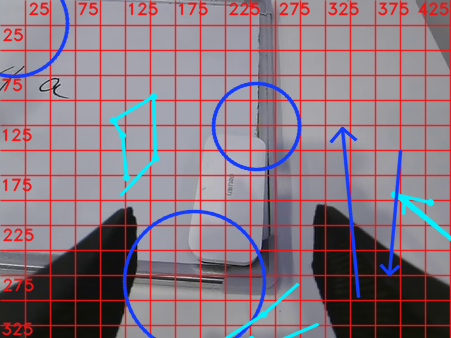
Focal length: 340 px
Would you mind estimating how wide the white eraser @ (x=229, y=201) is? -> 0.061 metres
